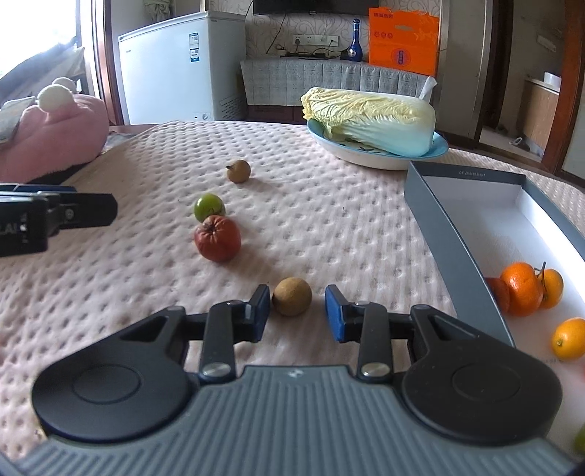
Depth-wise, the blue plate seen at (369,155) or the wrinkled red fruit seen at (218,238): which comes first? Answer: the wrinkled red fruit
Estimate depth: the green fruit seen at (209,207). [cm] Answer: 22.2 centimeters
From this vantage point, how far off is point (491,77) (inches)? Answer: 55.3 inches
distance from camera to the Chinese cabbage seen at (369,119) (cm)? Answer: 32.4 centimeters
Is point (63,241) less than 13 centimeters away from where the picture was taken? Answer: no
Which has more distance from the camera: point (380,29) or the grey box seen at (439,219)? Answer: point (380,29)
